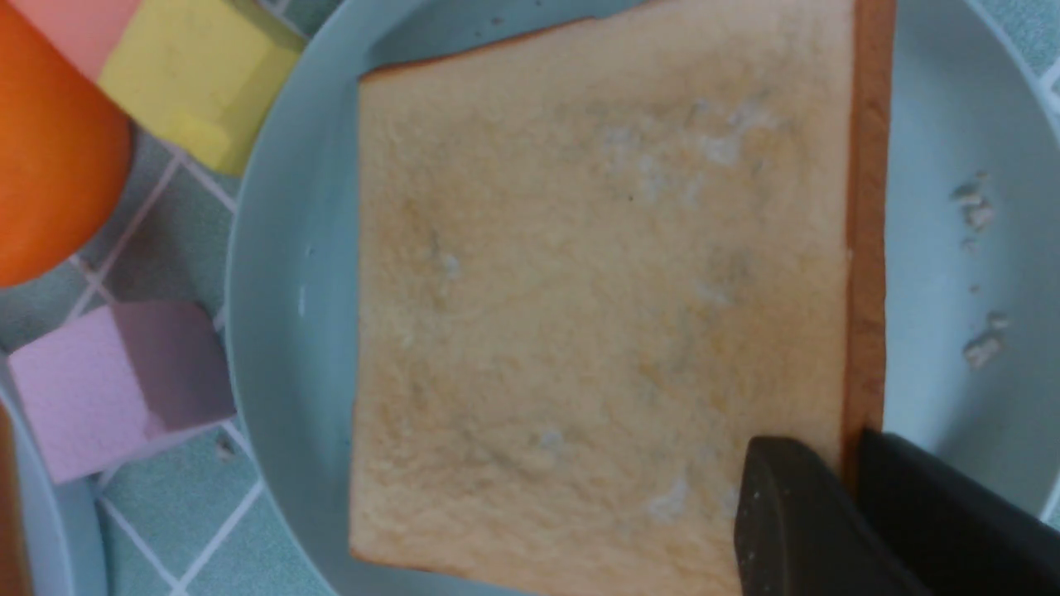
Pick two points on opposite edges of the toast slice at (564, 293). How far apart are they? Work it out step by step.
True size ~ 10.1 cm
Edges: (361, 289), (882, 301)
Size in the image = sqrt((882 - 361)**2 + (301 - 289)**2) = 521 px
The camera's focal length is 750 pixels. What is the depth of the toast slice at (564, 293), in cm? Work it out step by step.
Depth = focal length * true size / size in the image = 750 * 10.1 / 521 = 14.5 cm
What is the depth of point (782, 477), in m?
0.101
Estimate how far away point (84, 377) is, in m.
0.179
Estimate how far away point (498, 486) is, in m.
0.139
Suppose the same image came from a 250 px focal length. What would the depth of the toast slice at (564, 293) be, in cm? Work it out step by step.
Depth = focal length * true size / size in the image = 250 * 10.1 / 521 = 4.8 cm
